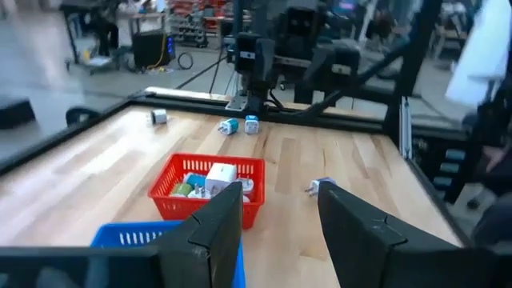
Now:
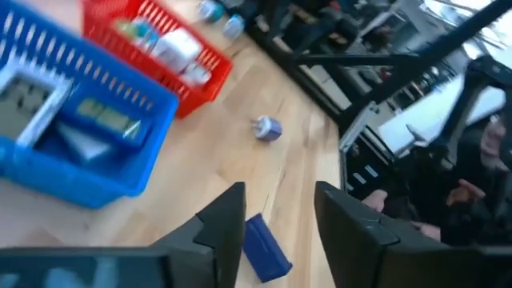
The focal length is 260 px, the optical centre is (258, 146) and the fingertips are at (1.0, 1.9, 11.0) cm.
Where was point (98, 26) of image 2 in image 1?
[165, 201]
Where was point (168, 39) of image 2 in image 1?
[210, 177]
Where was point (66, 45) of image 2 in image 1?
[154, 232]
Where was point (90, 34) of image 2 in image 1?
[164, 212]
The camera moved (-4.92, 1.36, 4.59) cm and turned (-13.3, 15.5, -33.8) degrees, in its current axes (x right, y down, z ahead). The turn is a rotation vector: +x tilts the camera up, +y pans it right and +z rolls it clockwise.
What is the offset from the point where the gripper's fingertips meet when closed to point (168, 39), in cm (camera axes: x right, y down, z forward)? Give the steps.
Same point in image 1: (210, 177)
Lens distortion: small
Without the rotation = (210, 177) rotated by (13.3, -15.5, 33.8) degrees = (142, 62)
Parallax in x = 142 - 168 = -26 px
Pixels from centre = 142 - 258 = -116 px
Depth = (focal length · move right - pixels from centre · move ahead) / parallax = (260 · (-4.92) - (-116) · 4.59) / (-26) = (-1279.2 - (-532.44)) / (-26) = -746.76 / (-26) = 28.7 cm
Right of the camera ≈ -10.0 cm
Down from the camera ≈ -12.0 cm
From the fingertips = (right, down, depth) - fingertips = (-10.0, -12.0, 28.7) - (1.0, 1.9, 11.0) = (-11.0, -13.9, 17.7) cm
Would closing now pinch that exact spot? no
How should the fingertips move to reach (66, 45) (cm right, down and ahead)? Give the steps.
Same point in image 1: (154, 232)
Lens distortion: small, but the point shifts too little to triangulate reliably
Estimated depth ≈ 20.3 cm
Right of the camera ≈ -15.2 cm
Down from the camera ≈ -8.1 cm
From the fingertips = (right, down, depth) - fingertips = (-15.2, -8.1, 20.3) - (1.0, 1.9, 11.0) = (-16.2, -10.0, 9.3) cm
Would closing now pinch that exact spot? no
